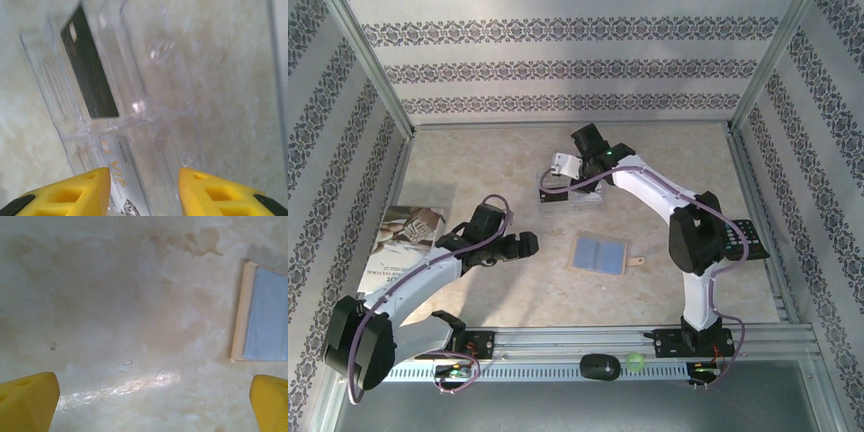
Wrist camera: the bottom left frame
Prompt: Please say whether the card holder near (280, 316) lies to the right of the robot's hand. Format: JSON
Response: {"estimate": true}

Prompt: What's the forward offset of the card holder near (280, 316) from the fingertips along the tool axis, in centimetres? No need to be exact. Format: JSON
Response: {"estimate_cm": 14}

